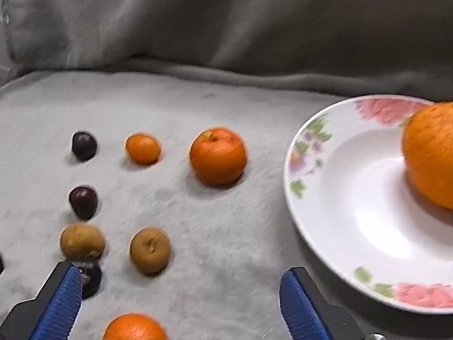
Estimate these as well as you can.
Not the length, the width: how wide is the tangerine near (218, 156)? Answer: Close to 1.6 in.
Compare the depth of the big round orange near (452, 146) and the tangerine near (218, 156); which is closer to the camera? Answer: The big round orange is closer.
How much distance separates the camera from the white flowered plate? Answer: Somewhere near 6.9 in.
